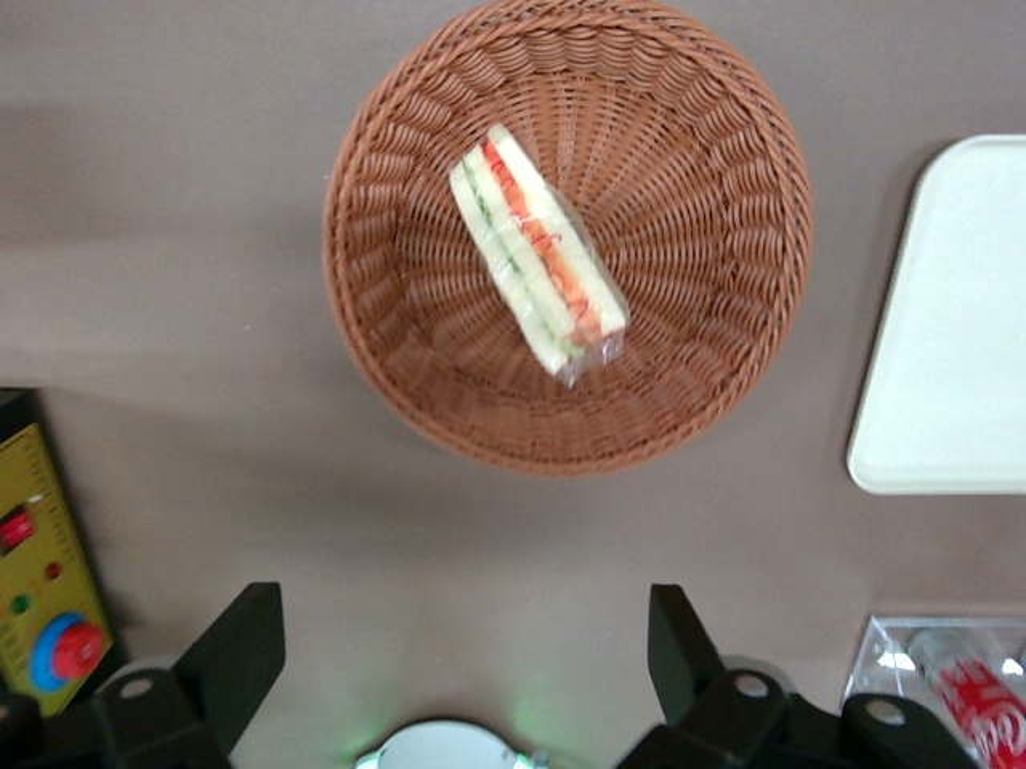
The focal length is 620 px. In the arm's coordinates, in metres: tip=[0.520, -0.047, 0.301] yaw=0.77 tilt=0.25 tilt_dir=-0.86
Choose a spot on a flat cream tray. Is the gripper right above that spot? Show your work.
Flat cream tray: at (946, 321)
Going straight down, the gripper lands at: (502, 302)
Gap right in the picture ≈ 0.319 m
Gap up in the picture ≈ -0.020 m
Picture right, in the arm's axes = (cos(yaw), sin(yaw)) = (cos(0.77), sin(0.77)) = (0.718, 0.696)
Picture up, in the arm's axes = (-sin(yaw), cos(yaw)) = (-0.696, 0.718)
Move = gap right · picture right + gap up · picture up = 0.319 · (0.718, 0.696) + (-0.020) · (-0.696, 0.718) = (0.243, 0.208) m
New position = tip + move = (0.520, -0.047) + (0.243, 0.208) = (0.763, 0.161) m
Distance to move = √(0.243² + 0.208²) = 0.320 m
Lined up (within 0.02 m)? 0.320 ≥ 0.02, so no
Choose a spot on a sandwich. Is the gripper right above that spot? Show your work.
Sandwich: at (536, 252)
Going straight down, the gripper lands at: (502, 302)
Gap right in the picture ≈ 0.020 m
Gap up in the picture ≈ 0.048 m
Picture right, in the arm's axes = (cos(yaw), sin(yaw)) = (cos(0.77), sin(0.77)) = (0.718, 0.696)
Picture up, in the arm's axes = (-sin(yaw), cos(yaw)) = (-0.696, 0.718)
Move = gap right · picture right + gap up · picture up = 0.020 · (0.718, 0.696) + 0.048 · (-0.696, 0.718) = (-0.019, 0.048) m
New position = tip + move = (0.520, -0.047) + (-0.019, 0.048) = (0.501, 0.001) m
Distance to move = √((-0.019)² + 0.048²) = 0.052 m
Lined up (within 0.02 m)? 0.052 ≥ 0.02, so no
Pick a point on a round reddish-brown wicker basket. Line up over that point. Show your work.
Round reddish-brown wicker basket: at (722, 321)
Going straight down, the gripper lands at: (502, 302)
Gap right in the picture ≈ 0.149 m
Gap up in the picture ≈ -0.012 m
Picture right, in the arm's axes = (cos(yaw), sin(yaw)) = (cos(0.77), sin(0.77)) = (0.718, 0.696)
Picture up, in the arm's axes = (-sin(yaw), cos(yaw)) = (-0.696, 0.718)
Move = gap right · picture right + gap up · picture up = 0.149 · (0.718, 0.696) + (-0.012) · (-0.696, 0.718) = (0.115, 0.095) m
New position = tip + move = (0.520, -0.047) + (0.115, 0.095) = (0.635, 0.048) m
Distance to move = √(0.115² + 0.095²) = 0.149 m
Lined up before moving (within 0.02 m)? 0.149 ≥ 0.02, so no
